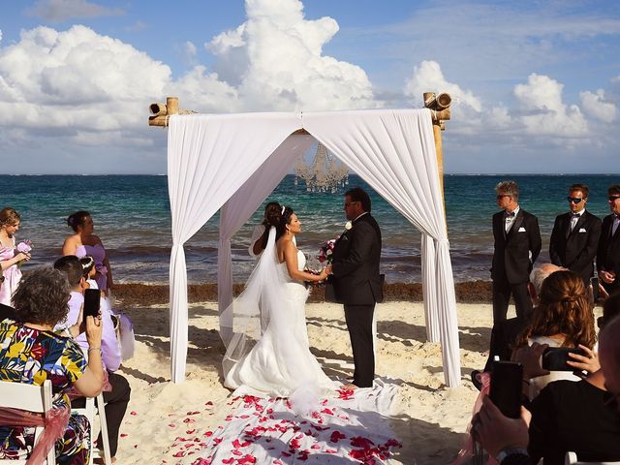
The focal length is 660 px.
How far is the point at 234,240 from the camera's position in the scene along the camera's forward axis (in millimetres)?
21453

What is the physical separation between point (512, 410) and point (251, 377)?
14.8 ft

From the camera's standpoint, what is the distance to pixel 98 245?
275 inches

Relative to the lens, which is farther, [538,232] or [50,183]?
[50,183]

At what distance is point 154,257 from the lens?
19.2 metres

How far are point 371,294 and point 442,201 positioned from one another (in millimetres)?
1052

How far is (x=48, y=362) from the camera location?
3131 millimetres

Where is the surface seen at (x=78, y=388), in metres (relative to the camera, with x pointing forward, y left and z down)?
(3.28, 1.14, 0.77)

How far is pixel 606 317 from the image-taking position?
246 cm

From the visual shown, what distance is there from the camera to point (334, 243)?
21.9 feet

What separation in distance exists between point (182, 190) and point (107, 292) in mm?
1823

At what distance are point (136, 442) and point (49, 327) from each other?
6.66ft

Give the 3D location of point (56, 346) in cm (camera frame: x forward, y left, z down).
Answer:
(315, 120, 54)

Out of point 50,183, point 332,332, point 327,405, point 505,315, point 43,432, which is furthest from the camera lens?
point 50,183

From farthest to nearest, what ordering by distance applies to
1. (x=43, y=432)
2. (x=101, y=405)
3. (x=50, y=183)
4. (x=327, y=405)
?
(x=50, y=183), (x=327, y=405), (x=101, y=405), (x=43, y=432)

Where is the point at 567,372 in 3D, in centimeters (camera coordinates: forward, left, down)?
(311, -121, 66)

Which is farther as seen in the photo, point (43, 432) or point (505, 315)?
point (505, 315)

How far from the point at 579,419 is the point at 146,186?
57941 mm

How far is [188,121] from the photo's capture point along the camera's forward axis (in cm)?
604

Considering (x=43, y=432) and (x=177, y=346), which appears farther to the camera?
(x=177, y=346)

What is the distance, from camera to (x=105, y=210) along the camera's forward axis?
3734 cm

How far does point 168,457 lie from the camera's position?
4609 millimetres

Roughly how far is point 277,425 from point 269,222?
1.99 m
